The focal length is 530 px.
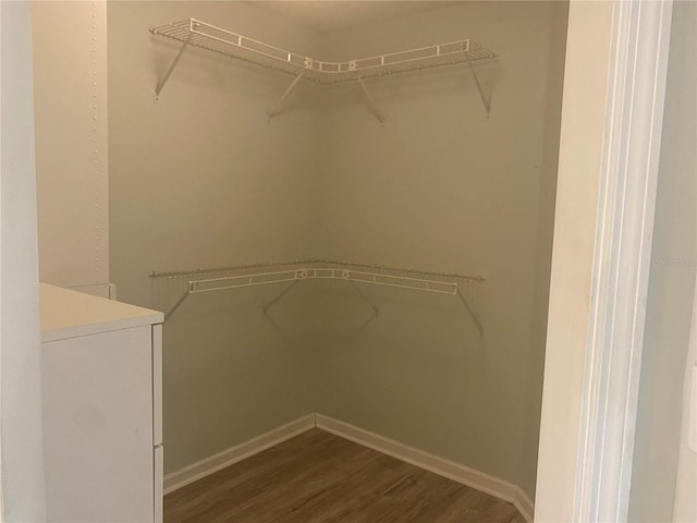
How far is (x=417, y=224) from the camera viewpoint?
9.84 ft

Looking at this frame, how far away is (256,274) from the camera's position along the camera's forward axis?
3018mm

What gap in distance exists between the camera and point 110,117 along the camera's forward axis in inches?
91.4

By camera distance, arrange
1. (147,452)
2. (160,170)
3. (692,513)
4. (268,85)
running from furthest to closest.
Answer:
(268,85)
(160,170)
(147,452)
(692,513)

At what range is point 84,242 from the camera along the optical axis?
225 centimetres

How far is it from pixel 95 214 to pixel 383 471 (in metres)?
2.01

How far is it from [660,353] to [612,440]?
0.41 feet

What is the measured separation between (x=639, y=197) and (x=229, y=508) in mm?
2512

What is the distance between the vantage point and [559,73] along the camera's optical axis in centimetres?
234

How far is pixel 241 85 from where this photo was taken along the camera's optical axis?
9.41 feet

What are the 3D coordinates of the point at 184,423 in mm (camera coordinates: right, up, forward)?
(-848, -837, 2766)

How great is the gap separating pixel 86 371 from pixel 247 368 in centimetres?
192

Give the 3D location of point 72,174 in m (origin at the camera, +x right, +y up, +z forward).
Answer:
(-1.13, 0.35, 2.19)

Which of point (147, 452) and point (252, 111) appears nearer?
point (147, 452)

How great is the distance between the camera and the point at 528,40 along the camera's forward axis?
2.53 meters

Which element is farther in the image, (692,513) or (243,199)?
(243,199)

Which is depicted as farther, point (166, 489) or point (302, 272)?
point (302, 272)

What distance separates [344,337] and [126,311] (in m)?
2.16

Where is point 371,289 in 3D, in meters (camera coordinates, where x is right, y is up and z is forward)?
(0.14, -0.17, 3.23)

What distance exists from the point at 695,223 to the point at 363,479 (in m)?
2.60

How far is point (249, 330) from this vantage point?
10.1 feet

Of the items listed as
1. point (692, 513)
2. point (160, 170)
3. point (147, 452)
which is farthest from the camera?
point (160, 170)

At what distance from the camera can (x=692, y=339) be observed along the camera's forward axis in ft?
2.10
